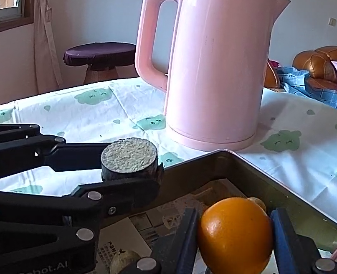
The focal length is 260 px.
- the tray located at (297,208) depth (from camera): 0.189 meters
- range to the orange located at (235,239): 0.095 meters
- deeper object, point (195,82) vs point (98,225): point (195,82)
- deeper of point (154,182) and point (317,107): point (317,107)
